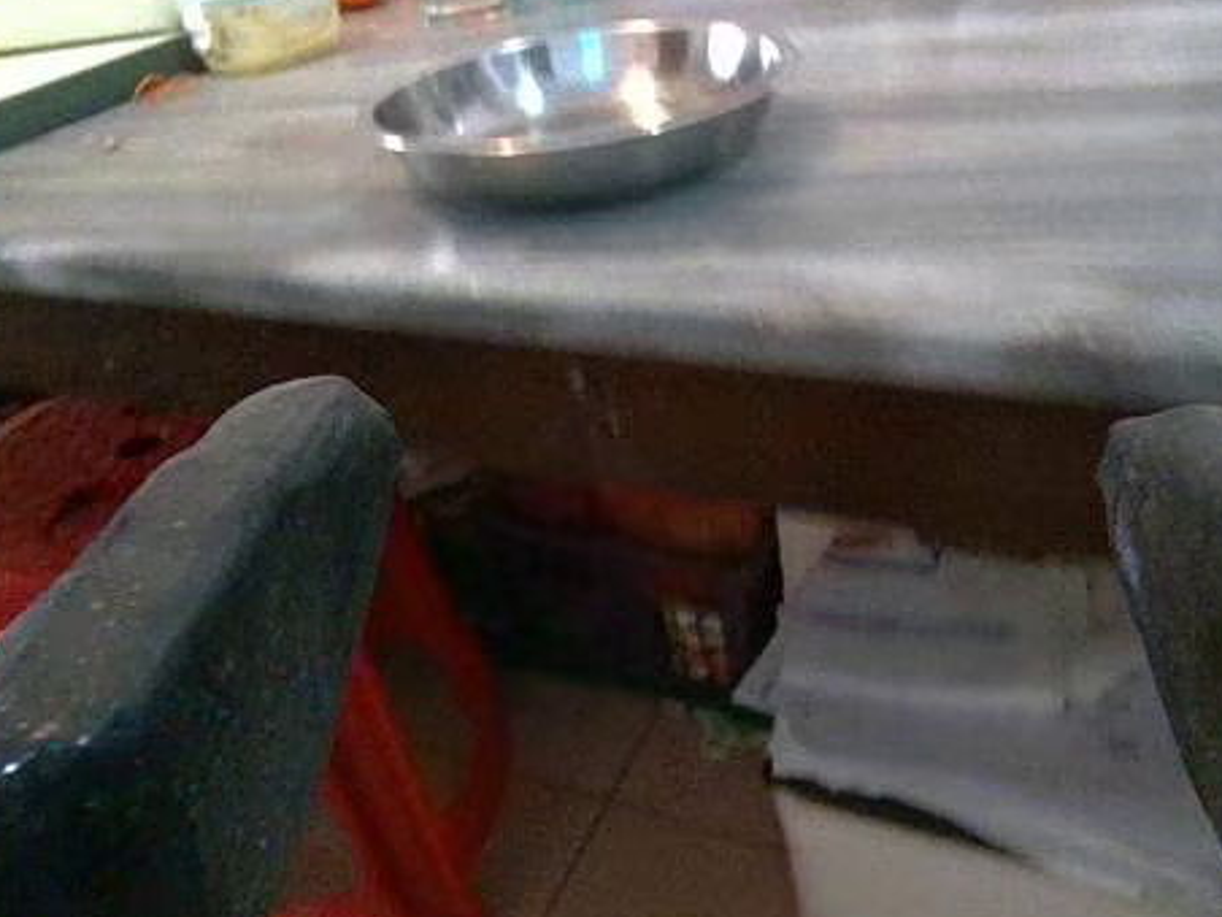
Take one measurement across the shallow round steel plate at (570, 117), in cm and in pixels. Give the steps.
Real size ≈ 12.7 cm
Edge pixels: (385, 144), (768, 89)
Apparent size = √((768 − 385)² + (144 − 89)²) = 387 px
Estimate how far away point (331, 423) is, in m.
0.089
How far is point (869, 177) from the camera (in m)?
0.346
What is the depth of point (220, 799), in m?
0.067
